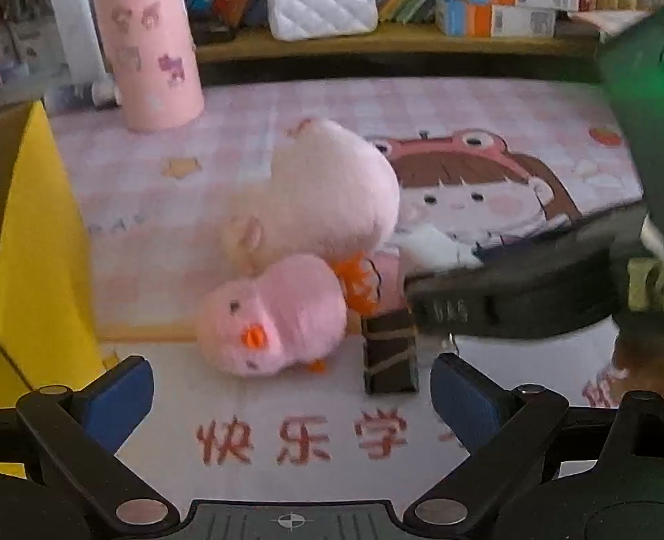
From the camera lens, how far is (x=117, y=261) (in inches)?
13.05

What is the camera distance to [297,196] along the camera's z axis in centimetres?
27.6

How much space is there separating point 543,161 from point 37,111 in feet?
1.274

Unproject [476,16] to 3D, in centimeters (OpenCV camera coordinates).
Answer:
(17.3, -29.2, 52.7)

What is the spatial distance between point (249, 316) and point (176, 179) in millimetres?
219

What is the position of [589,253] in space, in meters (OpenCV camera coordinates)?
(0.081, -0.004, 0.147)

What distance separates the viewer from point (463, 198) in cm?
37.0

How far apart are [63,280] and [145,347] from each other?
0.064 meters

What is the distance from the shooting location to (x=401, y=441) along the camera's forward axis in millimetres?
230

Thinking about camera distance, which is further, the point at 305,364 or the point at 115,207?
the point at 115,207

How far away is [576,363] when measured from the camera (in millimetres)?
255

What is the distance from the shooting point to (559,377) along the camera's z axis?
9.82 inches

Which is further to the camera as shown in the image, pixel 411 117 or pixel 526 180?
pixel 411 117

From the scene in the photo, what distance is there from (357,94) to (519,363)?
1.157 feet

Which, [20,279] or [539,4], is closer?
[20,279]

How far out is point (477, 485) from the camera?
0.225 feet

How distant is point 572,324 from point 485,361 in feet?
0.388

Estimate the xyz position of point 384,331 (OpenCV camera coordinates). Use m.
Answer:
(0.026, 0.031, 0.254)

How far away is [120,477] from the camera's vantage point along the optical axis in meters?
0.067

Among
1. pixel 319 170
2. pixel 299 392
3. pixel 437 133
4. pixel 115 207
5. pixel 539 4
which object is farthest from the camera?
pixel 539 4

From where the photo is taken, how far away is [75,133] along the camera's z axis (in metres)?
0.486

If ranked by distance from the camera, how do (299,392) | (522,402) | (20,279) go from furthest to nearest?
(299,392)
(20,279)
(522,402)

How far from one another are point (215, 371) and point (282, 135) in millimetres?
259
